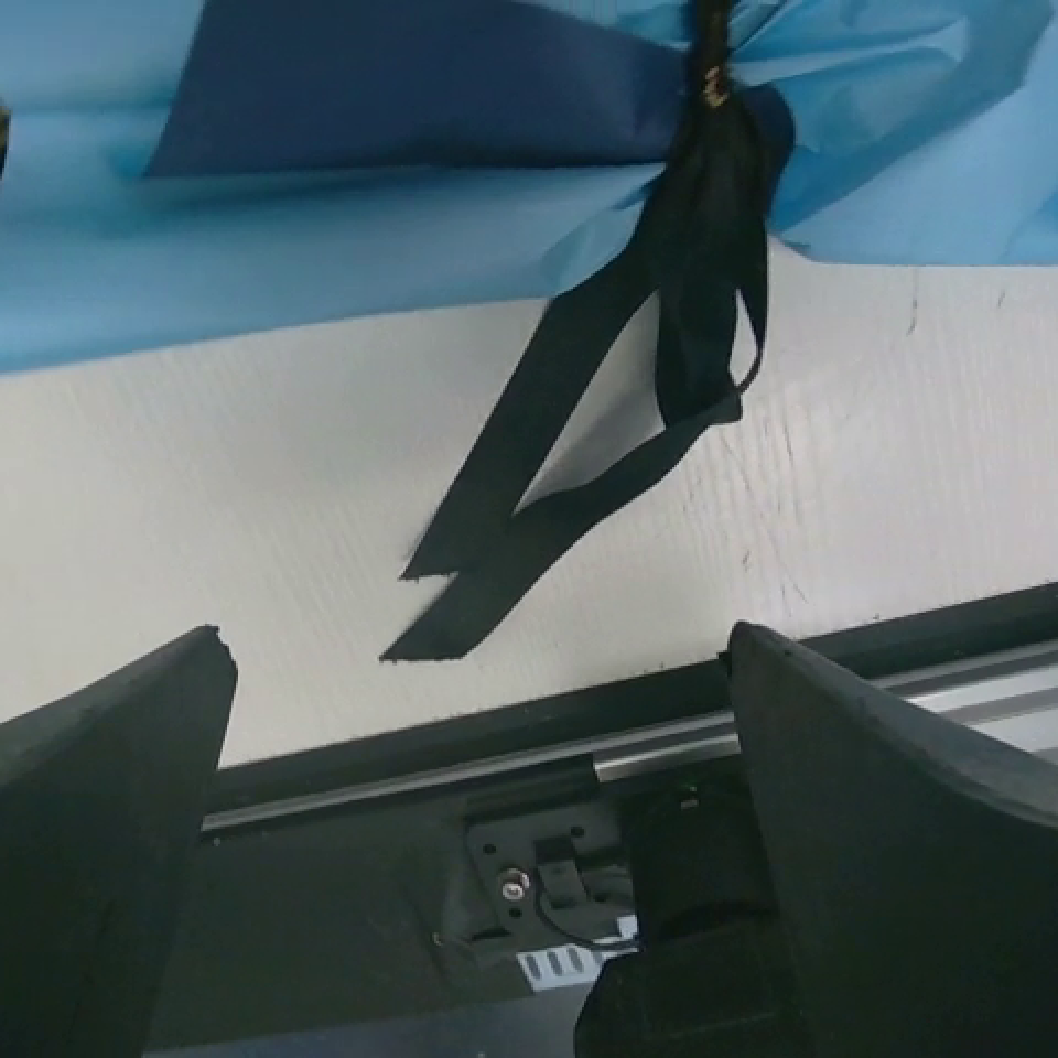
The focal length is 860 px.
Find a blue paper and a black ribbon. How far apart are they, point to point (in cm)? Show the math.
Blue paper: at (977, 131), depth ≈ 17.9 cm
Black ribbon: at (697, 252), depth ≈ 21.6 cm
Gap across the image ≈ 5.2 cm
Depth gap = 21.6 - 17.9 = 3.7 cm
Distance = √(gap across the image² + depth gap²) = √(5.2² + 3.7²) = 6.4 cm
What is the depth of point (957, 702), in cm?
33.7
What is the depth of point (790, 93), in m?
0.202
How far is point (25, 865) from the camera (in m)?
0.082
